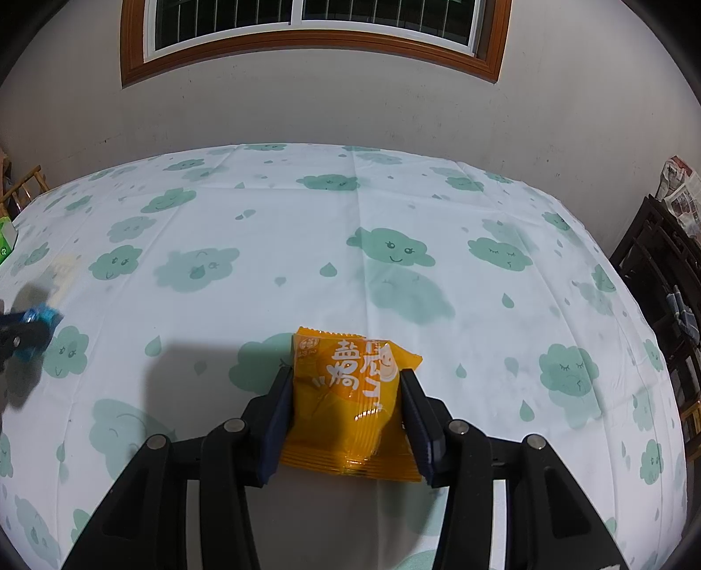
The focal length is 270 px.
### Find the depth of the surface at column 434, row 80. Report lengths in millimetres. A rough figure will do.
754 mm

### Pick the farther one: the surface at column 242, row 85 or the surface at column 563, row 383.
the surface at column 242, row 85

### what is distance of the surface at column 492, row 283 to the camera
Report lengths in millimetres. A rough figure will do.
192 mm

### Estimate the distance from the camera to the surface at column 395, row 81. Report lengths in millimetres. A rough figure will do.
770 mm

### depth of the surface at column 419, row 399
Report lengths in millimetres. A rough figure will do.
89 mm

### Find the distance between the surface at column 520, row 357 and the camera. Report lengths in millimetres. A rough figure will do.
146 mm

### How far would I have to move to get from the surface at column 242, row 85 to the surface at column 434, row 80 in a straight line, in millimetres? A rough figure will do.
704 mm

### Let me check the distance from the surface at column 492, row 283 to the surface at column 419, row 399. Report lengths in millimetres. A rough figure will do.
141 mm

